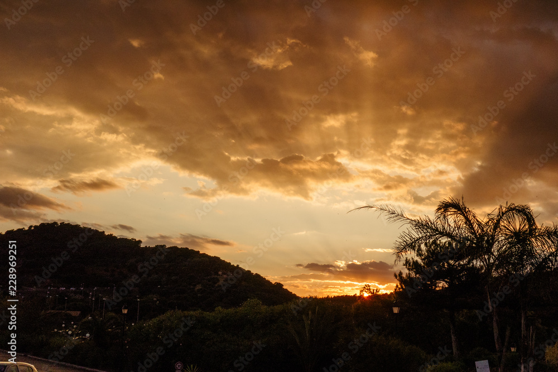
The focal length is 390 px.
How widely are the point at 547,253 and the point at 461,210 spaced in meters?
2.05

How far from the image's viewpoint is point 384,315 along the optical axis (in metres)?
32.5

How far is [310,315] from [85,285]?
58.8 meters

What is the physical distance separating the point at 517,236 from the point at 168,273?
66.3 metres

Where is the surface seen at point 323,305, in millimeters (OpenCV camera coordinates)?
(2911, 7775, 25500)

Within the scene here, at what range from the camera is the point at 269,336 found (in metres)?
24.9

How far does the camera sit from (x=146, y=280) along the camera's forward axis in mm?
66500

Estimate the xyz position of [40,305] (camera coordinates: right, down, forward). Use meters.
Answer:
(-27.32, 13.74, 45.06)

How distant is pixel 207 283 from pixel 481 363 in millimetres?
59397

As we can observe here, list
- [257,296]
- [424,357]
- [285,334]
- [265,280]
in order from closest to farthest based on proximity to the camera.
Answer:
[424,357], [285,334], [257,296], [265,280]

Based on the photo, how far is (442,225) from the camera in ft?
33.0

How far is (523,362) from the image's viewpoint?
903 centimetres

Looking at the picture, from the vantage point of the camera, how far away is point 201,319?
1156 inches

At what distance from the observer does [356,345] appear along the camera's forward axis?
18.8 metres

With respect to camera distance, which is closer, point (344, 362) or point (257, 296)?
point (344, 362)

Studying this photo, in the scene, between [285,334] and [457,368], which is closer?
[457,368]

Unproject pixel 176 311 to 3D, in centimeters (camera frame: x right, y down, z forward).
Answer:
(-816, 996, 3120)

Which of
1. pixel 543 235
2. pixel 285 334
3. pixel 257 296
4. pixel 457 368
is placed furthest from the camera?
pixel 257 296

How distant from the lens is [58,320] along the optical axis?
4516 cm

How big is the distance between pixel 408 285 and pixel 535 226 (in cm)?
2252

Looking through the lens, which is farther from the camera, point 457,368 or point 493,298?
point 457,368

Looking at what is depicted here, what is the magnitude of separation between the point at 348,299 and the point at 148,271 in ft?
137

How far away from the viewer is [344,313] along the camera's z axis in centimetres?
2519
